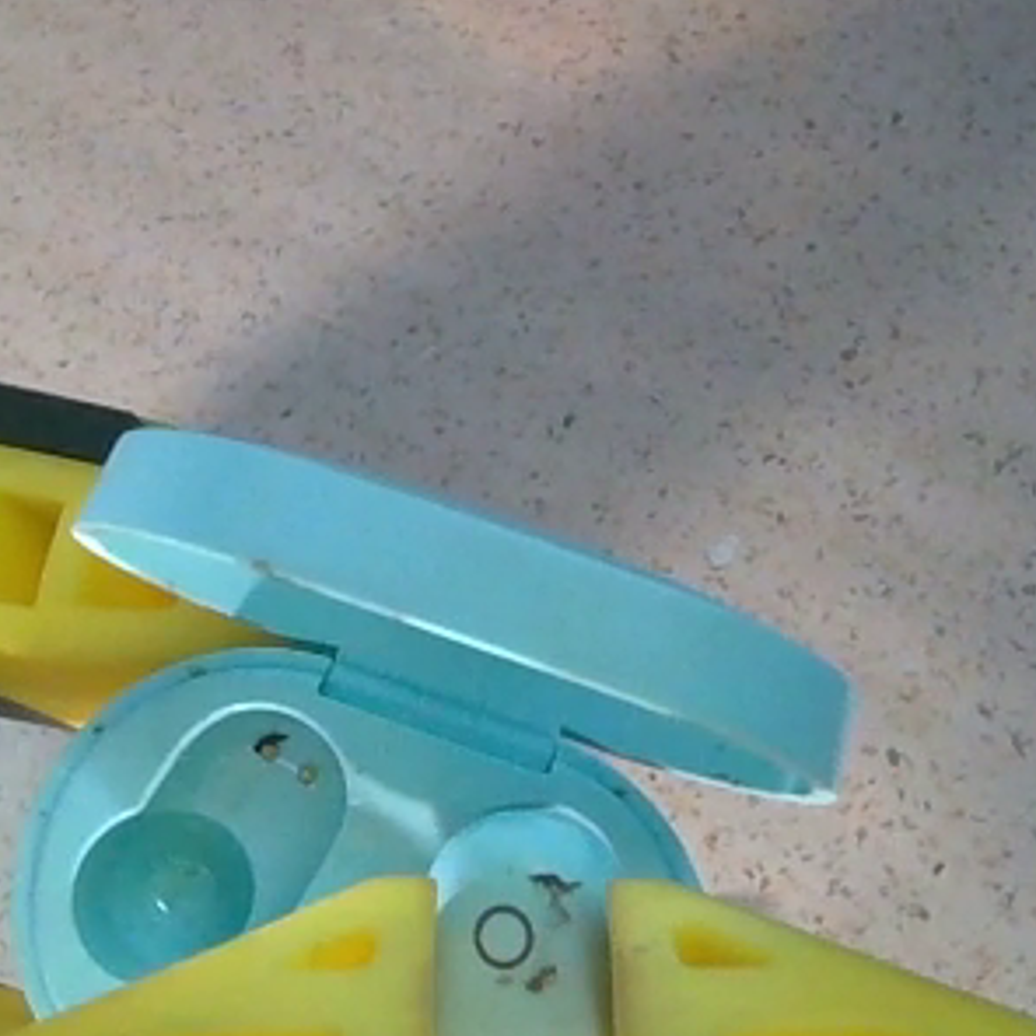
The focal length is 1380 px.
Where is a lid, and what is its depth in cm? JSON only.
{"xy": [481, 614], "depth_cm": 8.6}
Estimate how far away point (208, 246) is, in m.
0.486
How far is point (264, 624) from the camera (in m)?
0.122
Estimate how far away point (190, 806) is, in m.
0.116
